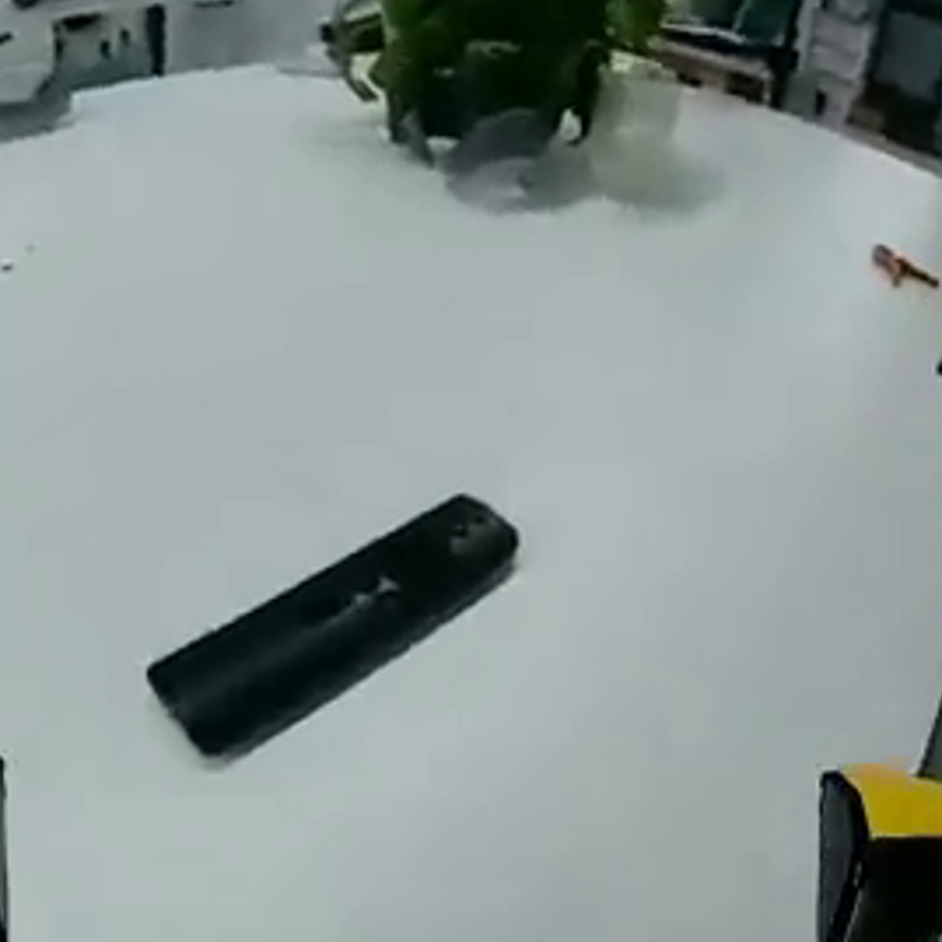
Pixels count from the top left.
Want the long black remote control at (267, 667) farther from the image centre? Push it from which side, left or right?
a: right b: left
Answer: a: right
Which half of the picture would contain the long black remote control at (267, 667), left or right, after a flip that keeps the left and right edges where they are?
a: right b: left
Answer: b: left
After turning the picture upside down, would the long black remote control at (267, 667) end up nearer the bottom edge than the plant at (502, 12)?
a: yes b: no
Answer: b: no
